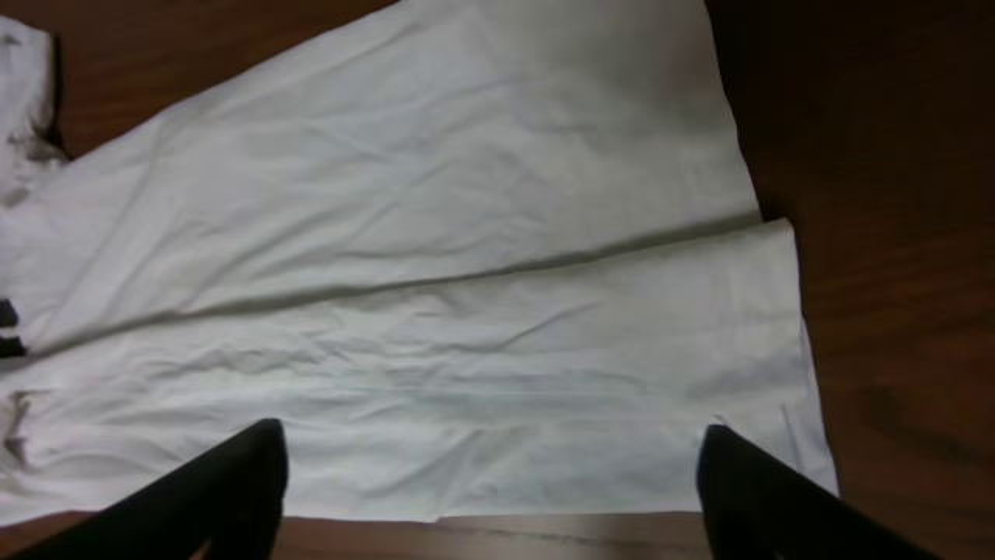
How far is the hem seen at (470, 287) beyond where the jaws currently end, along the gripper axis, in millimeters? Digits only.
169
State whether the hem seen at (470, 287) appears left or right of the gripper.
left
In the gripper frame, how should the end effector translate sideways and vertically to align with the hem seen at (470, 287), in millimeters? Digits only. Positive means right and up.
-13, -44
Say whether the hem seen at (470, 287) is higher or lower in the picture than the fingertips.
higher
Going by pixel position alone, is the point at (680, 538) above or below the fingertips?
below
